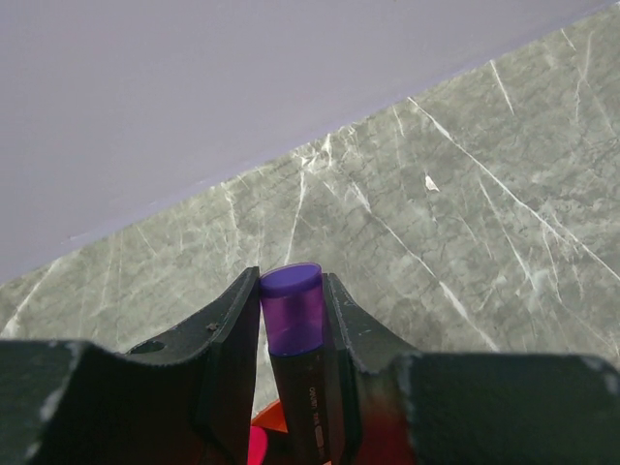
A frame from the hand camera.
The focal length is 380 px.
[INFO] which farther the spot at pixel column 207, row 342 vs the spot at pixel column 98, row 198: the spot at pixel column 98, row 198
[INFO] Distance (the spot at pixel column 98, row 198, the spot at pixel column 218, row 26): 0.167 m
[INFO] straight-line distance the spot at pixel column 91, row 145 to the spot at pixel column 465, row 385: 0.293 m
[INFO] nearer to lens (the spot at pixel column 91, row 145 / the spot at pixel column 465, row 385): the spot at pixel column 465, row 385
